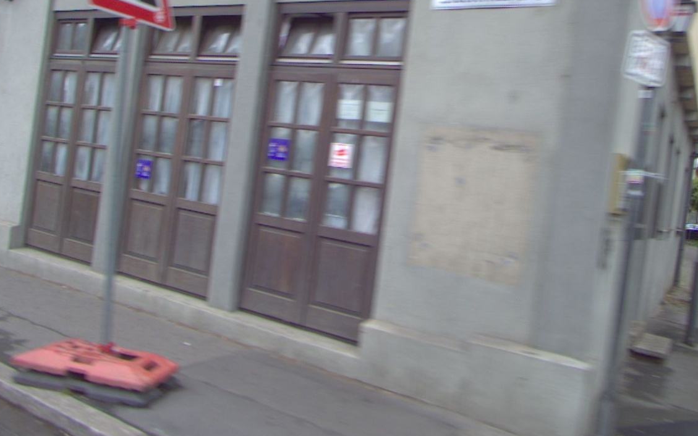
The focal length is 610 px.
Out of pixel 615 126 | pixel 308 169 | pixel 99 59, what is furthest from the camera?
pixel 99 59

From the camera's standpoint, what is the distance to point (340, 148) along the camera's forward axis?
487 centimetres

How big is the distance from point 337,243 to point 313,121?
3.38ft

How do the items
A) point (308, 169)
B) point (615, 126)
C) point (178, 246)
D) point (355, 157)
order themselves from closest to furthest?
point (615, 126) → point (355, 157) → point (308, 169) → point (178, 246)

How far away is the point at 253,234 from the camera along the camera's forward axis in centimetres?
531

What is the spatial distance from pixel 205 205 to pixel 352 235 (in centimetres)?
166

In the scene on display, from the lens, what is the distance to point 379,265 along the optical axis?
4.57 meters

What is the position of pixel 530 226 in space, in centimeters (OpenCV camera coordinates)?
(119, 6, 395)

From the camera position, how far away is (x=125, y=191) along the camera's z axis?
6.19 meters

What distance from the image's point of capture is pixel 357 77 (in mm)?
4751

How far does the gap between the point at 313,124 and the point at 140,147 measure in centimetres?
206

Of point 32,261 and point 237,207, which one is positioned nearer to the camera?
point 237,207

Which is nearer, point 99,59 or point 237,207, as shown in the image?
point 237,207

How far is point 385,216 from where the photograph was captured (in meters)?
4.55

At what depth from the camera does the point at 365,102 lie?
4.76 metres

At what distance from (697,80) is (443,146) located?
5.93 m

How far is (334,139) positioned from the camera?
4924 millimetres

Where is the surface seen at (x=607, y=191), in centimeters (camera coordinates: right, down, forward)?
(169, -16, 389)

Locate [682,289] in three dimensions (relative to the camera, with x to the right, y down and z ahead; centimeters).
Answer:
(744, 155, 1325)

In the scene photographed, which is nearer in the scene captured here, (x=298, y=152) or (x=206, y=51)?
(x=298, y=152)

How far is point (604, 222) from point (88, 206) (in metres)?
5.15

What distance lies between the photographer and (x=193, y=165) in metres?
5.84

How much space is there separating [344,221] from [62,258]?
3600 mm
